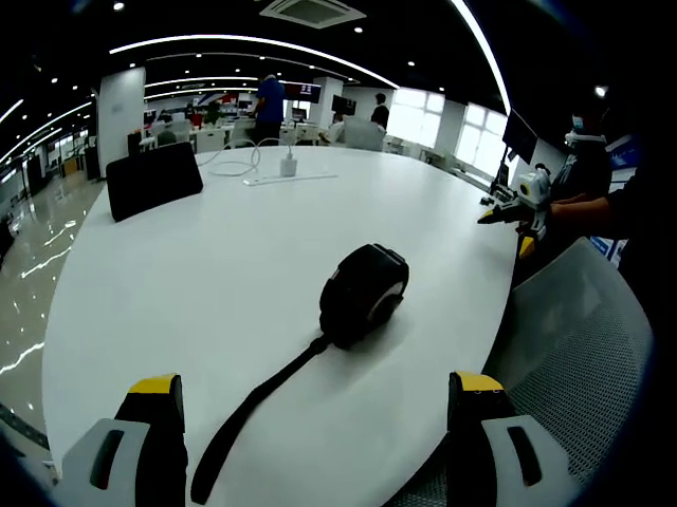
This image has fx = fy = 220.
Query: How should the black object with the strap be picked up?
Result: Grip its rounded body, not the strap
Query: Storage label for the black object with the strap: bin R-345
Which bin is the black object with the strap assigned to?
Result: It is assigned to bin R-345.
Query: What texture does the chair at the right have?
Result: A fine mesh
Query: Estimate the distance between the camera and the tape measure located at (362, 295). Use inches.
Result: 6.7 in
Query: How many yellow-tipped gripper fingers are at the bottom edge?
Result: There are two yellow-tipped gripper fingers at the bottom edge.
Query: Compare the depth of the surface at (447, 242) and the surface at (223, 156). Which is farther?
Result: The surface at (223, 156)
